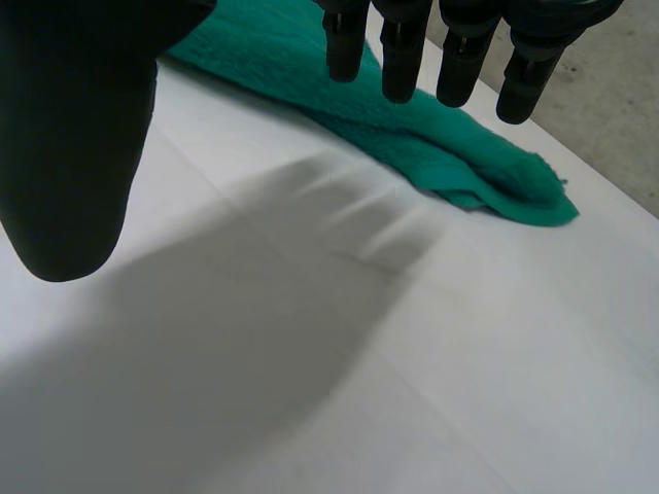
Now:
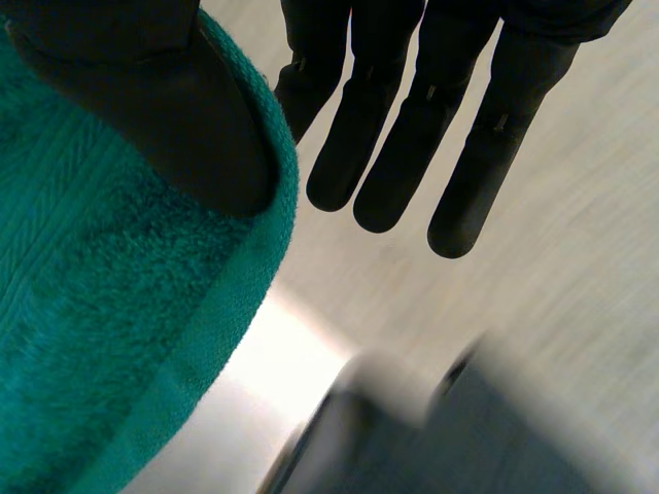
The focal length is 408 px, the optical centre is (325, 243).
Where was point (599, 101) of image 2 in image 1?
out of view
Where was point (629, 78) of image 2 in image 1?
out of view
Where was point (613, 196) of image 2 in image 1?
out of view
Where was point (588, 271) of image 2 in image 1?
out of view
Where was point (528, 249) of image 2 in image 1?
out of view
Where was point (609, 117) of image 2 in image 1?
out of view
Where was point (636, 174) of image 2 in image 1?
out of view
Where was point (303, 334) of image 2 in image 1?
[623, 210]
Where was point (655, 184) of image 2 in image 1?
out of view
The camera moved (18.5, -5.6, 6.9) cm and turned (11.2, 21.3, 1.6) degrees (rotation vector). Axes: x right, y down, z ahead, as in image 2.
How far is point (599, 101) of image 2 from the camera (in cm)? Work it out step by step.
Match in image 1: out of view, so can't triangulate
Depth by eye ≈ 44.8 cm
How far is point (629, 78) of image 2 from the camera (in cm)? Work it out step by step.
Match in image 1: out of view, so can't triangulate
Depth by eye ≈ 43.8 cm
